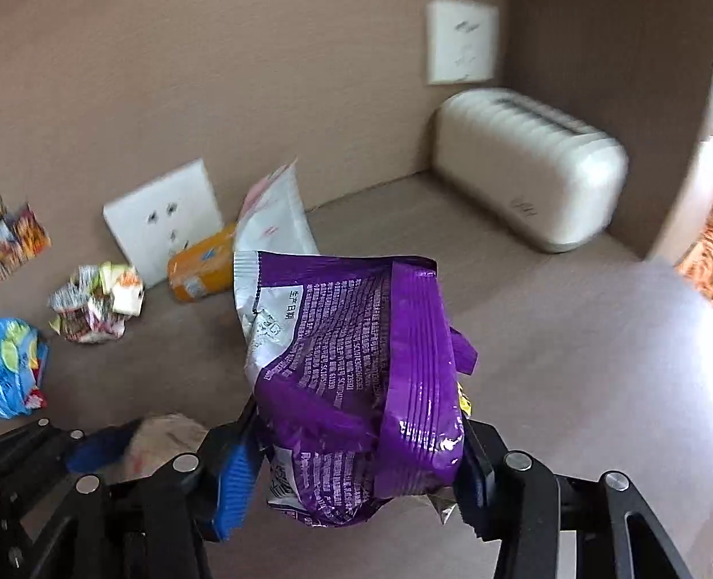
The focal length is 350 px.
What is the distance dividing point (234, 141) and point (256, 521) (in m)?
0.25

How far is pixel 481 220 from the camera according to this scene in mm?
295

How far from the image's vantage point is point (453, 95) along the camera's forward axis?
0.990 feet

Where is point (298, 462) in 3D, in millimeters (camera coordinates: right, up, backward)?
(-15, -46, -84)

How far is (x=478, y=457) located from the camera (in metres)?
0.08

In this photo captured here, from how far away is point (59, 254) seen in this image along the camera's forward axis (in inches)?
7.96

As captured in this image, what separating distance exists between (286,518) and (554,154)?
11.35 inches

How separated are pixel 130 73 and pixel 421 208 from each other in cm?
26.2

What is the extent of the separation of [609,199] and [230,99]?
31.3 cm

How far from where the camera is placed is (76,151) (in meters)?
0.17

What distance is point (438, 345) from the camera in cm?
9.7

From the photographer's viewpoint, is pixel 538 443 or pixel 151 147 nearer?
pixel 538 443

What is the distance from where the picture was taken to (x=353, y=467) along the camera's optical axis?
8.4 centimetres

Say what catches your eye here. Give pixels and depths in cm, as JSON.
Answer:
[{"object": "purple snack bag", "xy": [353, 369], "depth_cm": 9.7}]

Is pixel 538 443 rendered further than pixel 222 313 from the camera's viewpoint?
No

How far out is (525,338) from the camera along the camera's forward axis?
0.21 metres

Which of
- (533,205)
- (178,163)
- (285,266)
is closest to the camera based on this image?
(285,266)

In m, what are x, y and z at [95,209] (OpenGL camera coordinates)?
(-0.193, 0.063, -0.203)
